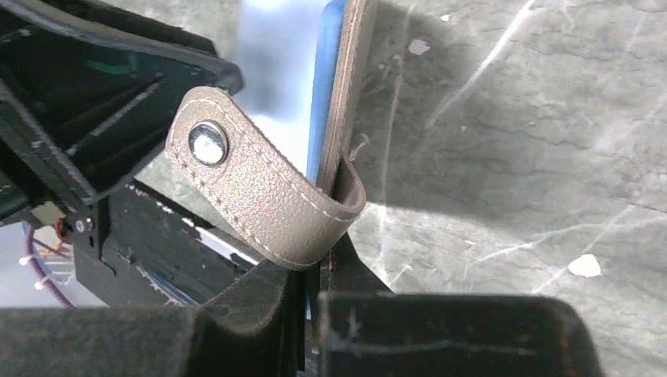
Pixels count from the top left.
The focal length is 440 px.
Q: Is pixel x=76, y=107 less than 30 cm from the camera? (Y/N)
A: Y
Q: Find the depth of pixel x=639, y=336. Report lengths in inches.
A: 6.2 in or so.
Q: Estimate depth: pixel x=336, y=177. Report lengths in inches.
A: That's 4.4 in.
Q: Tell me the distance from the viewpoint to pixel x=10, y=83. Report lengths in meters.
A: It's roughly 0.132 m from the lens.
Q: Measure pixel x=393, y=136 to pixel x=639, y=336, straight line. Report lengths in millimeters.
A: That's roughly 121 mm.
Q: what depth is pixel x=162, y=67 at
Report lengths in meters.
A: That's 0.165 m.
